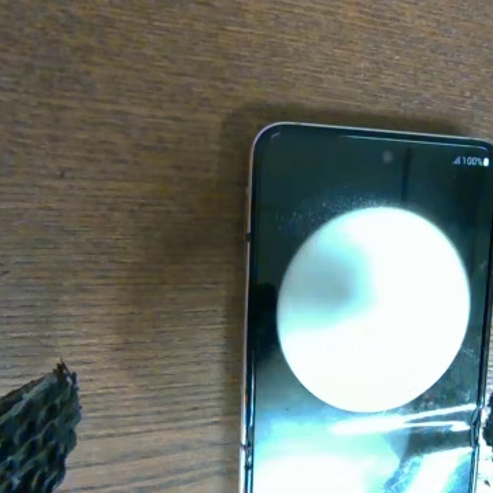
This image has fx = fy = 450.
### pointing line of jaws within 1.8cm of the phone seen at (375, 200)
no

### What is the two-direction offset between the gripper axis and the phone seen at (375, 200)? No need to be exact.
2cm right, then 3cm up

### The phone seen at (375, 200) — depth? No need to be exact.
roughly 12cm

